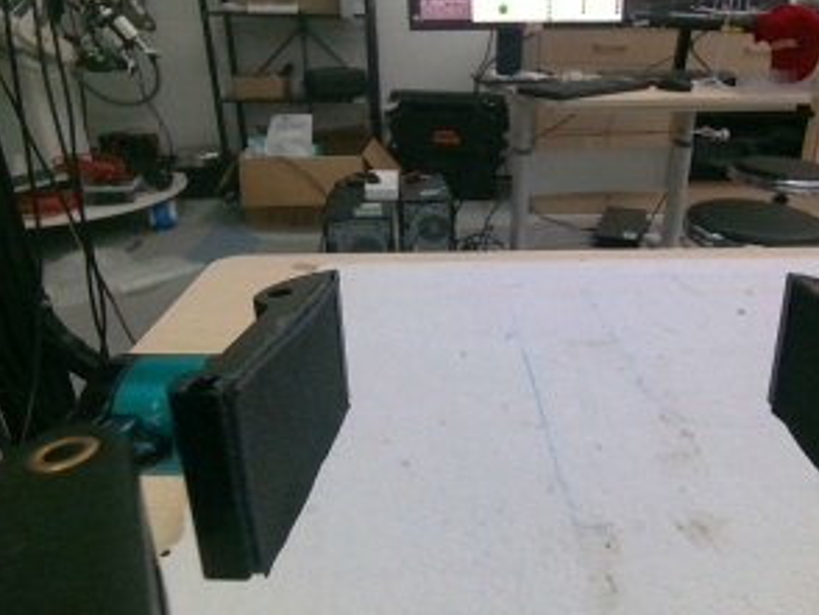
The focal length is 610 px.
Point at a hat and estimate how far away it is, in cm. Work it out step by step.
Position in the image: (789, 26)
Opposite edges: (777, 8), (813, 68)
Apparent size = sqrt((813 - 777)^2 + (68 - 8)^2) = 70 px
Physical size ≈ 18.5 cm
Depth = focal length * physical size / apparent size = 610 * 18.5 / 70 = 161.2 cm
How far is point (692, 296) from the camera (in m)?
0.397
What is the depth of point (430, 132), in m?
2.750
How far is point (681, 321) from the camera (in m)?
0.363
